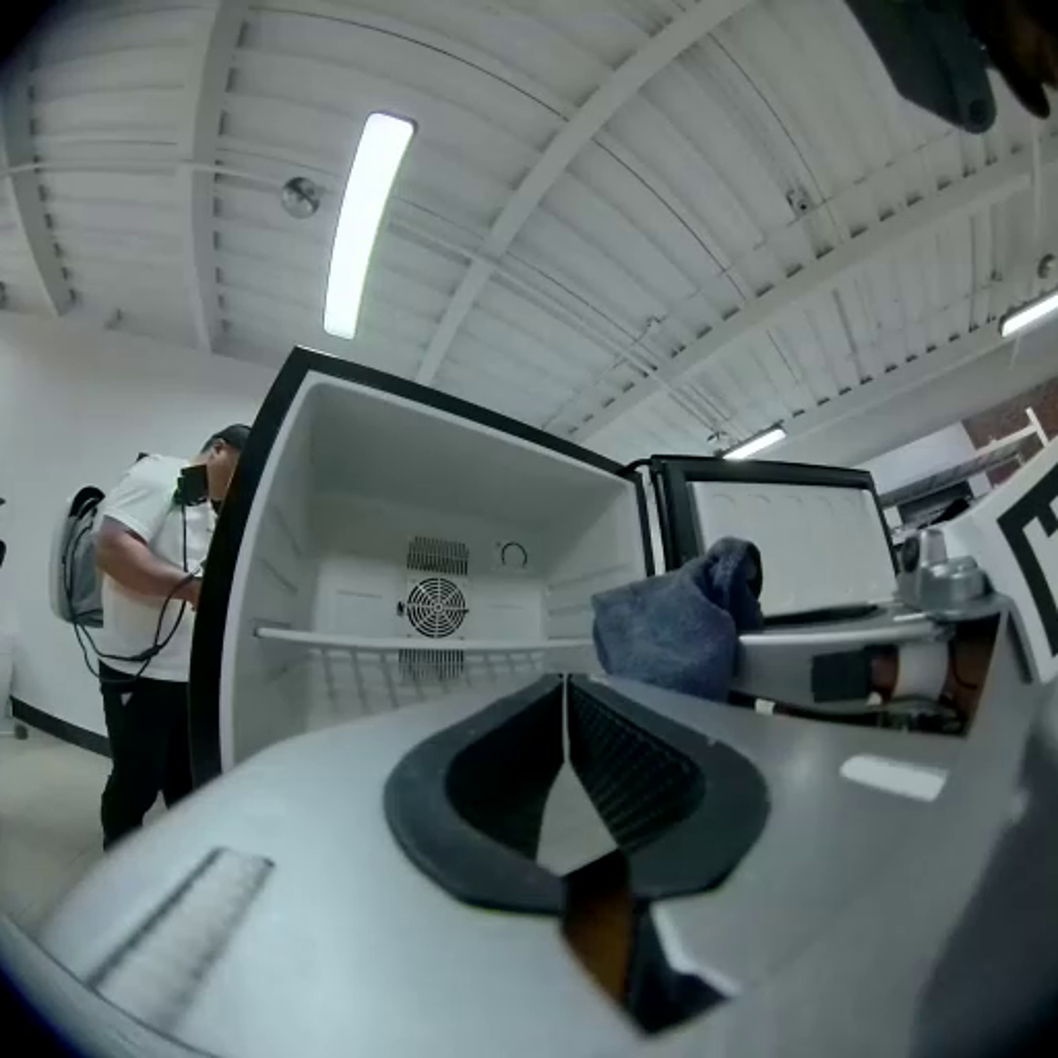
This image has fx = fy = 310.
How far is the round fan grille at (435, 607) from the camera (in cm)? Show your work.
True span ≈ 7.8 cm
Endpoints: (409, 594), (461, 620)
Span in the image = sqrt((461 - 409)^2 + (620 - 594)^2) = 58 px
Distance from the camera = focal length * true span / span in the image = 310 * 7.8 / 58 = 41.7 cm
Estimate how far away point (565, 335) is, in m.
1.95
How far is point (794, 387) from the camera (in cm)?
226.5
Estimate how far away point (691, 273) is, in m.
1.50
